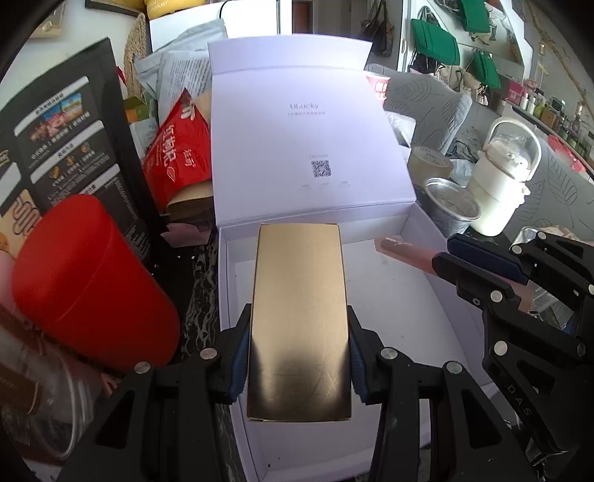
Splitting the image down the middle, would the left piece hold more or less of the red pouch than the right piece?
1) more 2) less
1)
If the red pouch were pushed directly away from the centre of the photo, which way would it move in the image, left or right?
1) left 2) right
1)
